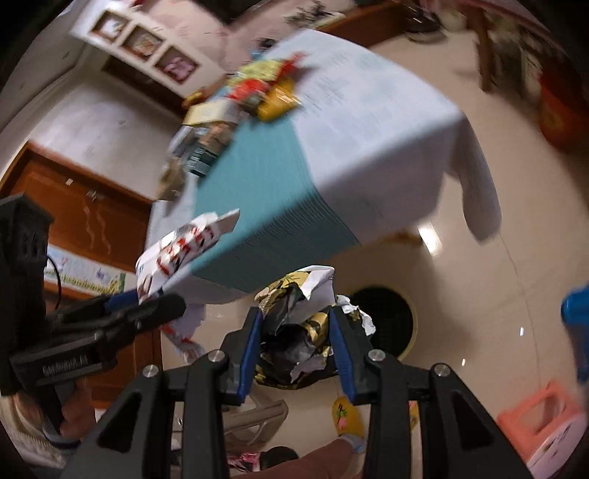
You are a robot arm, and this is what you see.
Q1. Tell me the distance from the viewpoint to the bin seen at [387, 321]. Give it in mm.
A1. The distance between the camera and the bin seen at [387, 321] comes out to 683 millimeters.

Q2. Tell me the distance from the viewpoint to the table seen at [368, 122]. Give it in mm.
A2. The distance between the camera and the table seen at [368, 122] comes out to 206 millimeters.

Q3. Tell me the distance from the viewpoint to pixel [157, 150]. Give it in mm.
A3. The distance between the camera and pixel [157, 150] comes out to 2364 millimeters.

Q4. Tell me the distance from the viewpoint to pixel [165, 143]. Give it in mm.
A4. The distance between the camera and pixel [165, 143] comes out to 2517 millimeters.

